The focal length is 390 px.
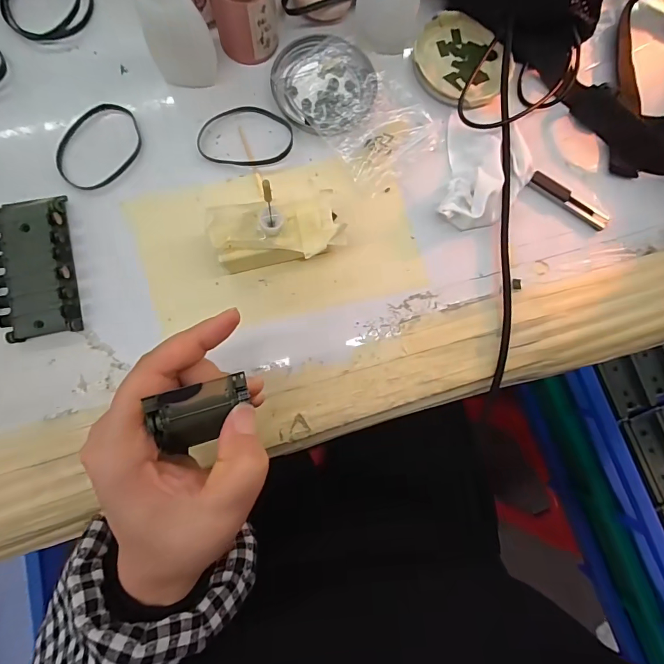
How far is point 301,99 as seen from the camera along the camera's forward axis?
28.9 cm

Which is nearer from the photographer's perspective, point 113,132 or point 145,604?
point 145,604

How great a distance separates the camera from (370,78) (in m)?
0.287

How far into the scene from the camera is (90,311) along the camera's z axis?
0.275 meters

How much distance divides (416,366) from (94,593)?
216mm

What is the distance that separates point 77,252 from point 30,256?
0.087ft

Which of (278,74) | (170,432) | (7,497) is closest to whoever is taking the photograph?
(170,432)

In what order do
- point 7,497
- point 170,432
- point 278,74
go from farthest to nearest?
1. point 278,74
2. point 7,497
3. point 170,432

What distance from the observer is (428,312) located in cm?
28.6

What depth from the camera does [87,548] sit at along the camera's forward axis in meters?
0.204

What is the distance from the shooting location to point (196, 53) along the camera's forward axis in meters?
0.258

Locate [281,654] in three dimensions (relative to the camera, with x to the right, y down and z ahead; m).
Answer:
(-0.044, 0.284, 0.363)

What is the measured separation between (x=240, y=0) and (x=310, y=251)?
0.170 meters

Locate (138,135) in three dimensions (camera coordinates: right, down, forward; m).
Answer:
(-0.143, -0.147, 0.284)

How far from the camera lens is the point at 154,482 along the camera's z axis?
6.66 inches

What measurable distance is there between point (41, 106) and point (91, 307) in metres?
0.155

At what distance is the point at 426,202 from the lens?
11.44 inches

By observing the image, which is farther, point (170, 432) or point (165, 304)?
point (165, 304)

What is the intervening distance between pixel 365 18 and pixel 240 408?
0.291m

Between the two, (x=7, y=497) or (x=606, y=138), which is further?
(x=606, y=138)

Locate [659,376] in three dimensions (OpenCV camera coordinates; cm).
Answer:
(39.6, 5.2, 46.3)

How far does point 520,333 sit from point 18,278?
1.142ft

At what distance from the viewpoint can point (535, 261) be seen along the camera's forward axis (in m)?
0.292
